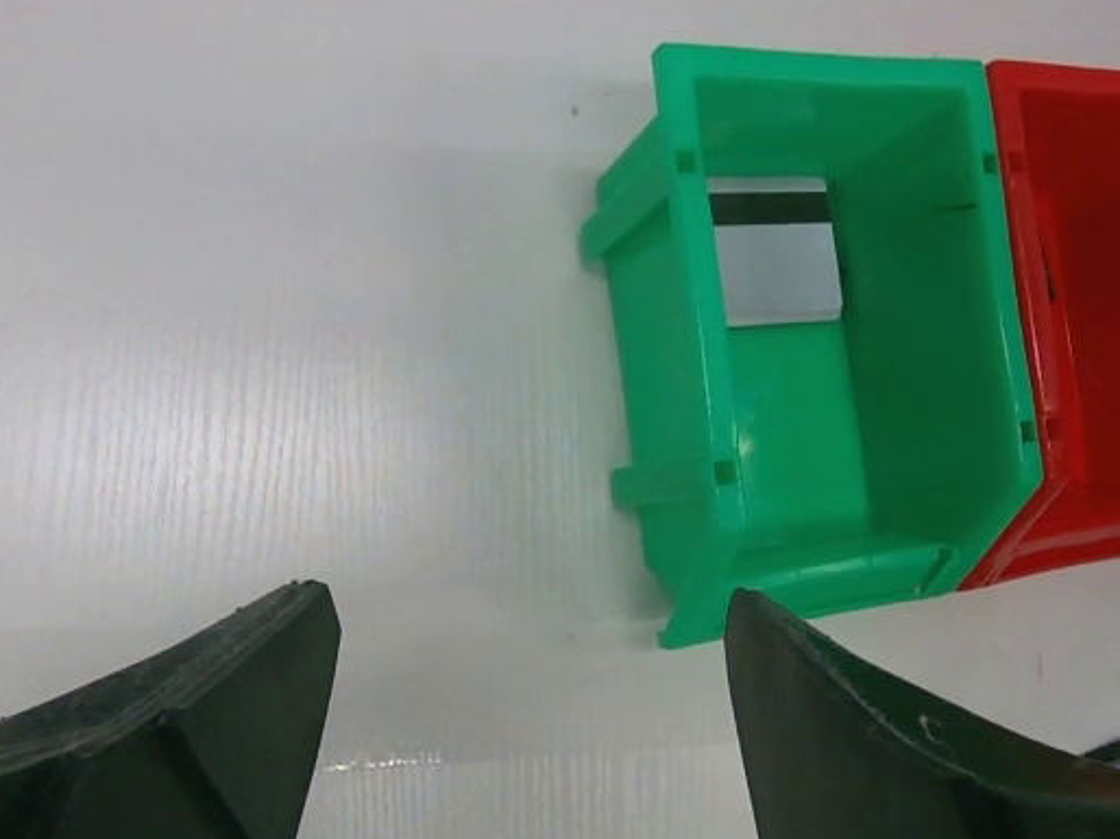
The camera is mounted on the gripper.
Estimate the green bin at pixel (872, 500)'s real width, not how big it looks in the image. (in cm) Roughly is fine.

I'd put it at 13 cm.

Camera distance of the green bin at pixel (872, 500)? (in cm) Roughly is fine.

The depth is 33 cm.

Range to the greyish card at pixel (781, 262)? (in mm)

About 328 mm from the camera.

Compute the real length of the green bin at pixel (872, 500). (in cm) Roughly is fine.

About 18 cm.

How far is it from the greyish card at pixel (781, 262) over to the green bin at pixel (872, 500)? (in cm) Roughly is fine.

They're about 10 cm apart.

